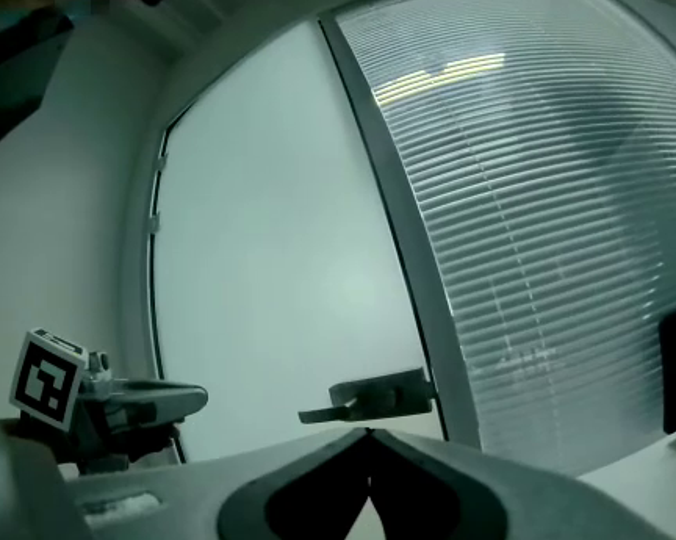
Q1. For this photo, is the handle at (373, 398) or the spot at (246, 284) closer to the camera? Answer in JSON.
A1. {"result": "handle at (373, 398)"}

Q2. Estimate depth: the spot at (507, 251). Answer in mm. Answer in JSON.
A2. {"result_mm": 351}

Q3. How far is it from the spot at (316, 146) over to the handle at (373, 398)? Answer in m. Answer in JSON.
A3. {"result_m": 0.571}

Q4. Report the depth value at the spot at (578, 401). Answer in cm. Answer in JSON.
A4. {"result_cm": 23.6}

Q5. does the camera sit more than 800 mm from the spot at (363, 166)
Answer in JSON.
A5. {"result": false}

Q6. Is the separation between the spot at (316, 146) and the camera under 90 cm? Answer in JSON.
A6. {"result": true}

